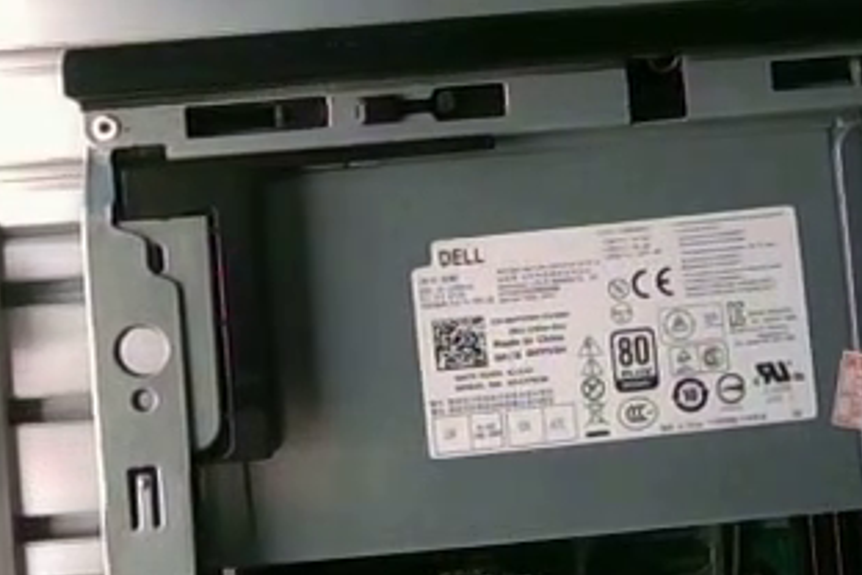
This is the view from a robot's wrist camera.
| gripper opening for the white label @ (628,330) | 1.7 in |
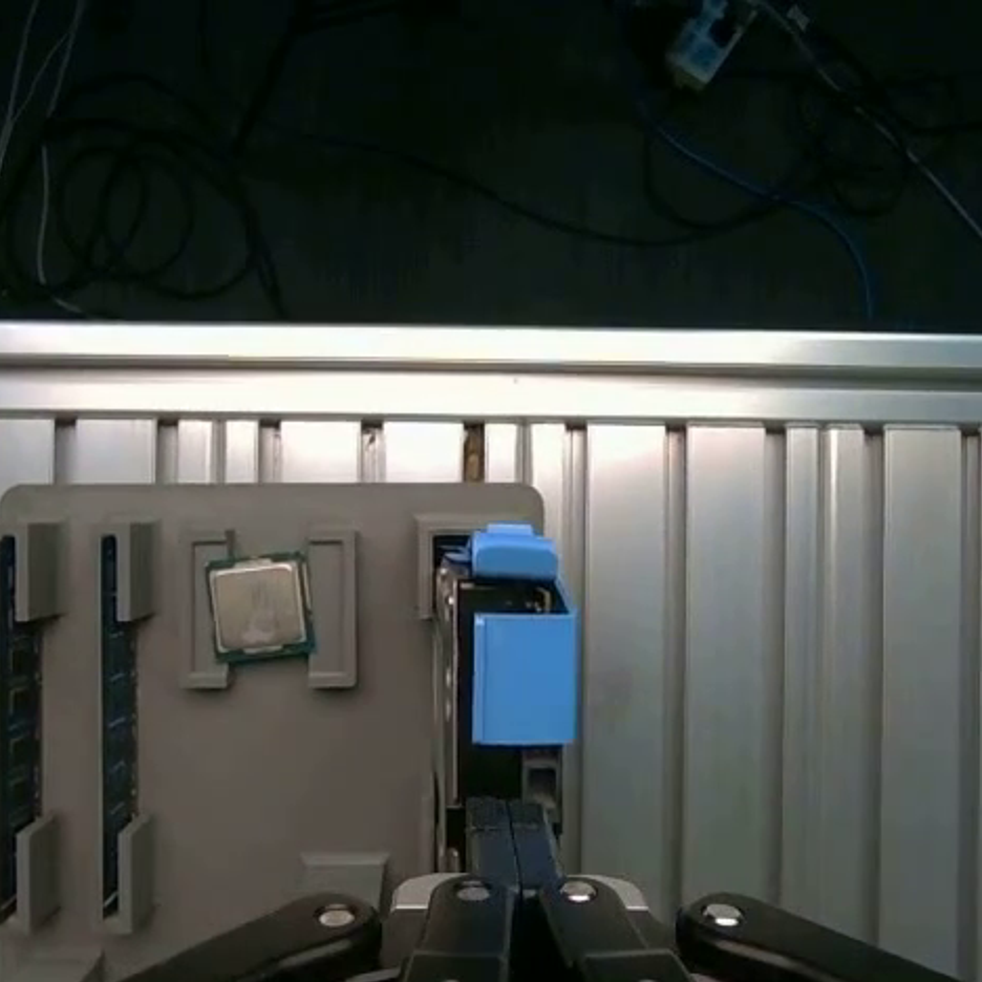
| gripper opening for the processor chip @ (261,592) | 1.4 in |
